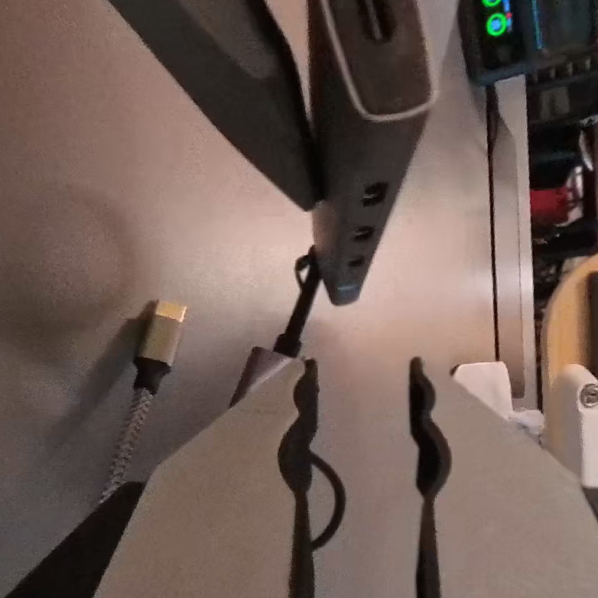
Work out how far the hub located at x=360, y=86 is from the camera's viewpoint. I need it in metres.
0.071m
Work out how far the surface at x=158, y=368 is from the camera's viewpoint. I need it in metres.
0.163m
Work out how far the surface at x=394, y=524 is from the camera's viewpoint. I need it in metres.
0.295m
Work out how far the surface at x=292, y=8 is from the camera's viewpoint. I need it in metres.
0.271m
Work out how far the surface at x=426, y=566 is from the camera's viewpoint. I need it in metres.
0.075m
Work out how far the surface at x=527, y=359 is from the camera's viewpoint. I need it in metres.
0.616m
